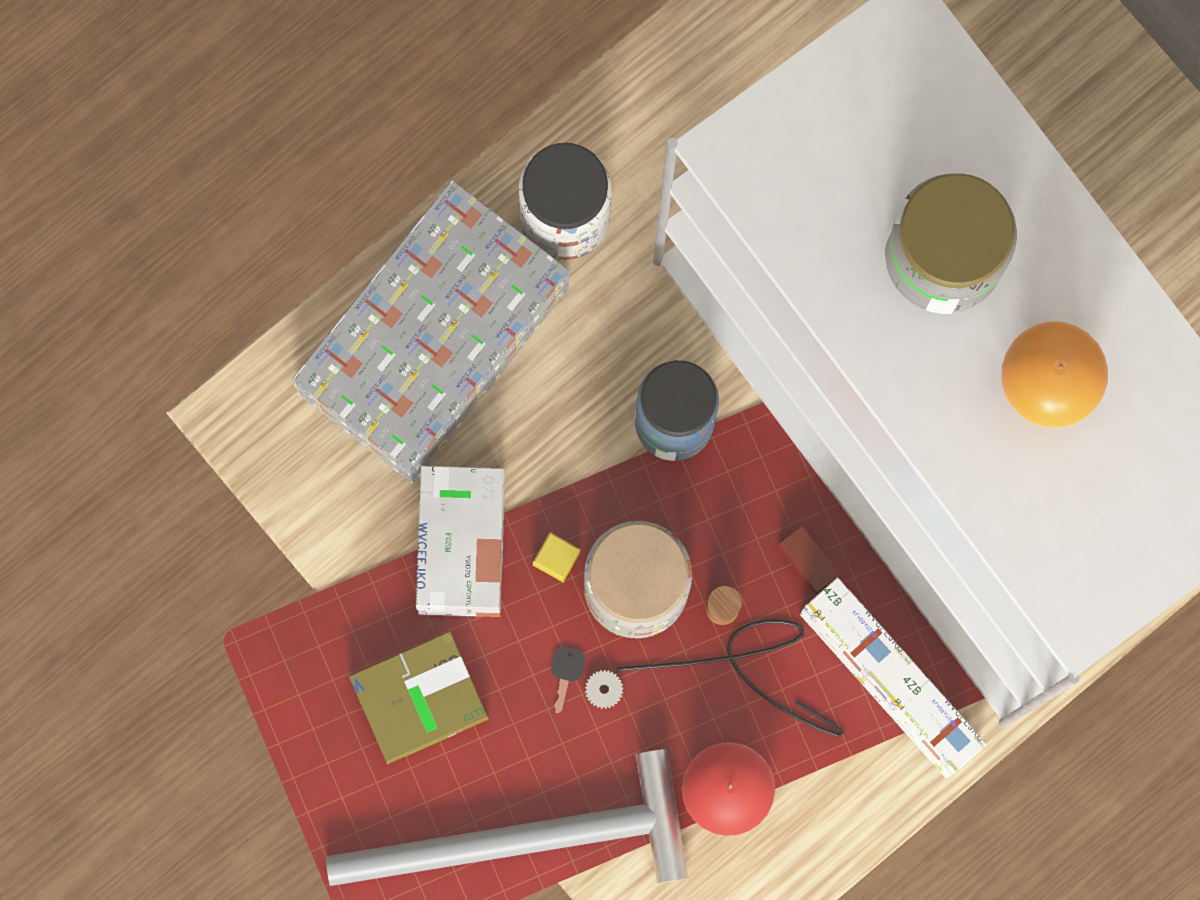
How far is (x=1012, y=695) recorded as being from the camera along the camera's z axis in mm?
3632

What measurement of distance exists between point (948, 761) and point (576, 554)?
1.184ft

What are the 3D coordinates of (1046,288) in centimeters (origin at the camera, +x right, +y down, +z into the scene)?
(33.0, -11.9, 317.1)

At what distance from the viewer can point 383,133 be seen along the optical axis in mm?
4527

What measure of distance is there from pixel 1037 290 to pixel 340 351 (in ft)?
2.232

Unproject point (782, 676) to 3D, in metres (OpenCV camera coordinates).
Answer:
(0.155, 0.193, 3.646)

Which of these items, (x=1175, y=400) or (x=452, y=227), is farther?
(x=452, y=227)

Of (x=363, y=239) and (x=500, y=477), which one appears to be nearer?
(x=500, y=477)

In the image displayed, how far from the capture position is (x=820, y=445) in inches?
144.02

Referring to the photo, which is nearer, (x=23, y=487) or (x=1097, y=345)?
(x=1097, y=345)

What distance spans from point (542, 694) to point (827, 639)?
24.7 cm

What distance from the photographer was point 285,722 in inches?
143.22

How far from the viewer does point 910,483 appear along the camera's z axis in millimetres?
3319

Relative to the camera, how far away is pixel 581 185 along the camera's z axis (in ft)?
11.643

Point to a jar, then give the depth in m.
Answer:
[950, 243], 3.062 m

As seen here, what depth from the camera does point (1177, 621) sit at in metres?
4.467

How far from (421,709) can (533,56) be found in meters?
1.124

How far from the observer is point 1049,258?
10.412ft
